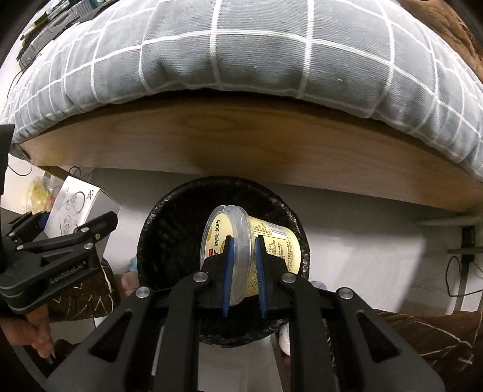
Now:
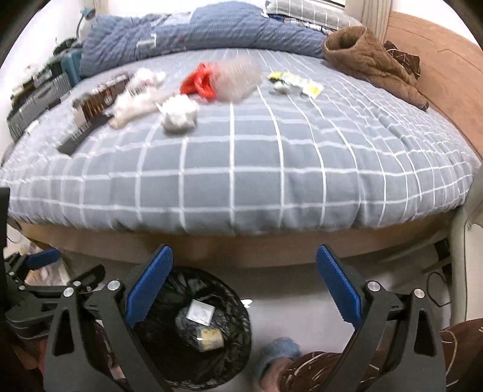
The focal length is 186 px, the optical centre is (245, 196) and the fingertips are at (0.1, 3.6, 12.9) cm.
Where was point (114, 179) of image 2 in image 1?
[165, 3]
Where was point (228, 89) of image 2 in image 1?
out of view
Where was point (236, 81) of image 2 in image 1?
out of view
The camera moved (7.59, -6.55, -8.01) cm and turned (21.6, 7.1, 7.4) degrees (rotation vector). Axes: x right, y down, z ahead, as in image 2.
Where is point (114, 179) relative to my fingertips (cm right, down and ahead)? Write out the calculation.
Same point in image 1: (165, 3)
Lens distortion: too large to triangulate
Depth by eye ≈ 17.3 cm
Right of the camera ≈ -15.0 cm
Down from the camera ≈ -1.9 cm
From the fingertips = (right, down, depth) − fingertips = (-15.0, -1.9, 17.3) − (0.1, 3.6, 12.9) = (-15.1, -5.5, 4.4) cm
Would closing now pinch that exact spot? no
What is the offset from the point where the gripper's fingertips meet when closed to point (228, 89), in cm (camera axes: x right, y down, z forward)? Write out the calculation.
Same point in image 1: out of view, so can't triangulate
Depth by eye ≈ 24.0 cm
Right of the camera ≈ -2.6 cm
Down from the camera ≈ -15.7 cm
From the fingertips = (right, down, depth) − fingertips = (-2.6, -15.7, 24.0) − (0.1, 3.6, 12.9) = (-2.7, -19.3, 11.1) cm
Would closing now pinch that exact spot? no
